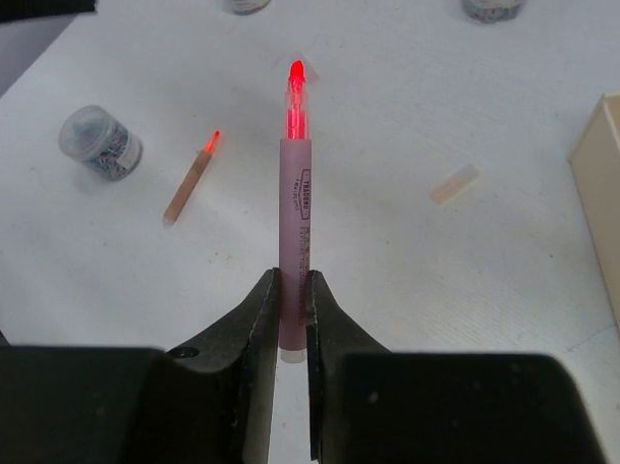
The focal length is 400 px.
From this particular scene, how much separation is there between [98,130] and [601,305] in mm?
445

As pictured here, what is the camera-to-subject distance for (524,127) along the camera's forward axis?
1.050 ft

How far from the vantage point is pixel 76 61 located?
0.53 m

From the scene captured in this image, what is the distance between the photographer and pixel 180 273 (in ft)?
1.19

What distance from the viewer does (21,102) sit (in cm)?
52.8

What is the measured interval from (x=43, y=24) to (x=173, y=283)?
18.93 inches

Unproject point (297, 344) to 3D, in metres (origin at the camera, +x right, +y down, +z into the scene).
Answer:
(-0.004, 0.040, 0.141)

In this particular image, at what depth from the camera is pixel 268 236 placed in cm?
35.1

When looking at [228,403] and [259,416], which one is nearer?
[228,403]

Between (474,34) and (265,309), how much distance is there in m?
0.37

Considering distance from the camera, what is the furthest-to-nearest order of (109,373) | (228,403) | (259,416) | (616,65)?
(616,65) → (259,416) → (228,403) → (109,373)

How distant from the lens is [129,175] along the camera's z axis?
425mm

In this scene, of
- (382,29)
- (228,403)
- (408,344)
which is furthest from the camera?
(382,29)

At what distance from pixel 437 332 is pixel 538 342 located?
0.214 feet

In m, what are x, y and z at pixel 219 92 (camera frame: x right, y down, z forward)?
(-0.098, -0.151, 0.430)

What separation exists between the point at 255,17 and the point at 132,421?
1.641 feet

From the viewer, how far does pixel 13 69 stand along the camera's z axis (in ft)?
1.89

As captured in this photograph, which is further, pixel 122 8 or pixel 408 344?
pixel 122 8

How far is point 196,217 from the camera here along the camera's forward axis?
1.247 feet

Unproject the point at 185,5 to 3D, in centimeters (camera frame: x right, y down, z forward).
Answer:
(-15.6, -28.5, 50.1)

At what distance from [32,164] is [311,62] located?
1.166ft

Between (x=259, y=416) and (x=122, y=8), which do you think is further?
(x=122, y=8)

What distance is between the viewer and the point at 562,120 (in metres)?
0.31
